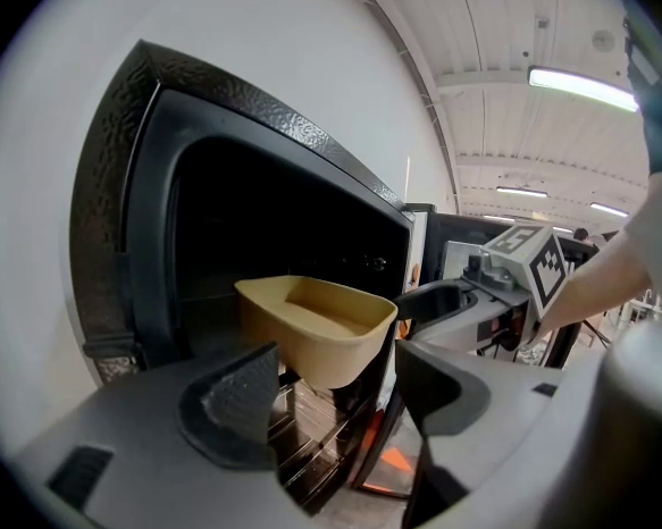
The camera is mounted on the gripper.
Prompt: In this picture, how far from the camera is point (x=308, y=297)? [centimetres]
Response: It's roughly 23.8 centimetres from the lens.

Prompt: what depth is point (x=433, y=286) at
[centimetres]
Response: 20.4 centimetres from the camera.

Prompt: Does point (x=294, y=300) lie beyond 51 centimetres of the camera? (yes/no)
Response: no

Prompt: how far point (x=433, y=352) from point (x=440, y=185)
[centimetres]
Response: Somewhere around 296.7 centimetres.

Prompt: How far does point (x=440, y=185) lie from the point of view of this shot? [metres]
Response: Around 2.204 metres.

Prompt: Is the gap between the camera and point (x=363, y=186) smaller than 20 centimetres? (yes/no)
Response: yes

